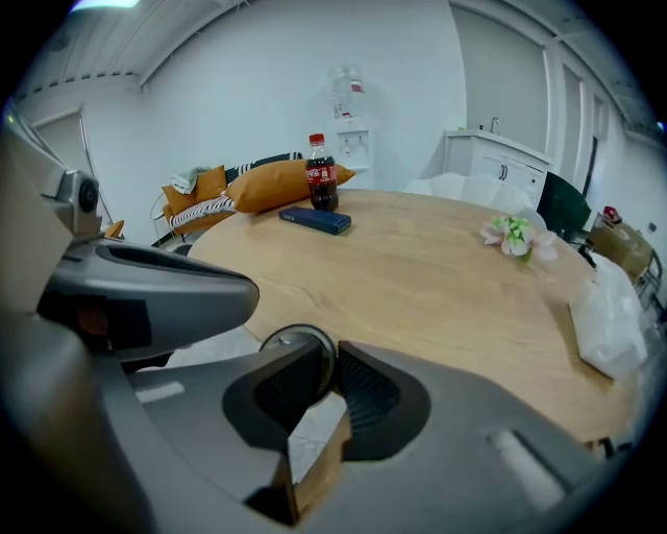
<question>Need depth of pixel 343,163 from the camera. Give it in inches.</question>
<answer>around 44.9in</answer>
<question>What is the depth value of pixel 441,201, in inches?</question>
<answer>around 13.5in</answer>
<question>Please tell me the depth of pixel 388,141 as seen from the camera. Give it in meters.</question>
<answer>around 1.187m</answer>
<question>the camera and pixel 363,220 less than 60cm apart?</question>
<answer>yes</answer>
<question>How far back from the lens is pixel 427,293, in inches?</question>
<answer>around 5.5in</answer>
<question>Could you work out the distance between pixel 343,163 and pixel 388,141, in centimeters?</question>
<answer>around 53.3cm</answer>
